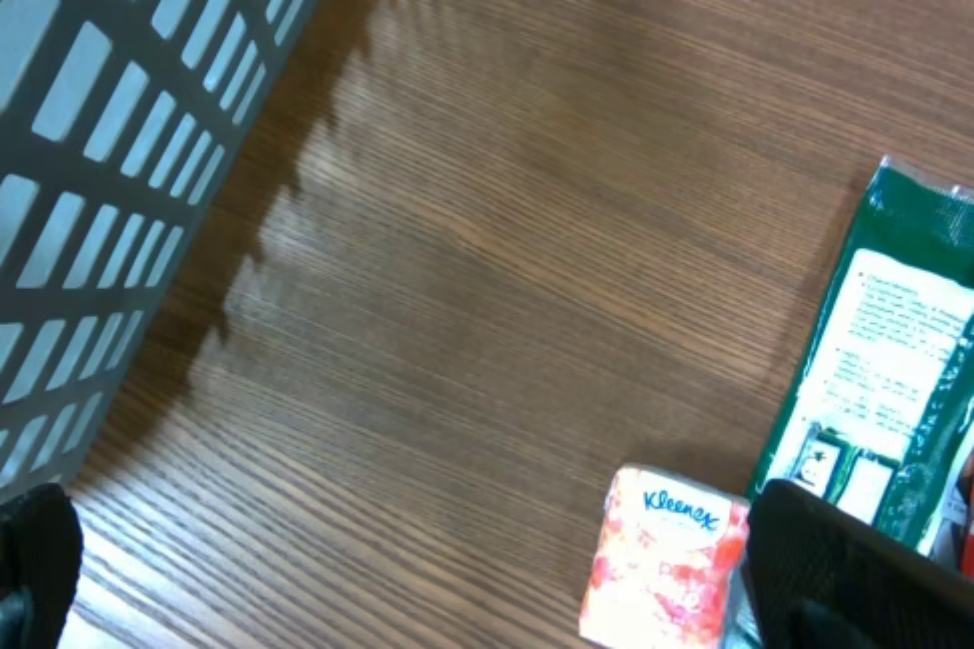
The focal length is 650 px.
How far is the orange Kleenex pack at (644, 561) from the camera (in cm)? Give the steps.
Real span ≈ 5.3 cm
Edge pixels: (596, 550), (728, 580)
Span in the image = √((728 - 596)² + (580 - 550)²) = 135 px
Distance = focal length × real span / span in the image = 650 × 5.3 / 135 = 25.5 cm
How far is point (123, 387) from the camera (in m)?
0.31
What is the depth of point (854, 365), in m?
0.28
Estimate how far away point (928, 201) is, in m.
0.29
